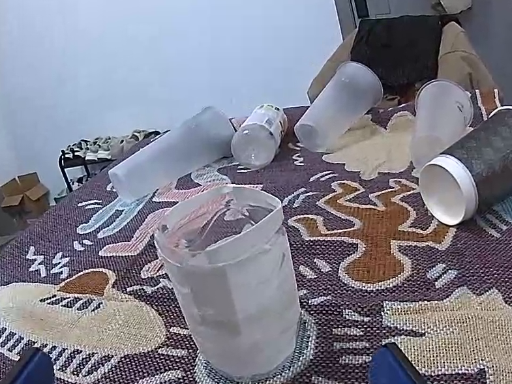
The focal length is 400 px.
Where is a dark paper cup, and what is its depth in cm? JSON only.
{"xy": [501, 154], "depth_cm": 28.3}
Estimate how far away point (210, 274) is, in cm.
18.8
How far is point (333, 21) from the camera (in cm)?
156.1
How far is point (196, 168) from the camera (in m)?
0.600
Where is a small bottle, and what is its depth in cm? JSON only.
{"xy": [255, 143], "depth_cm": 53.8}
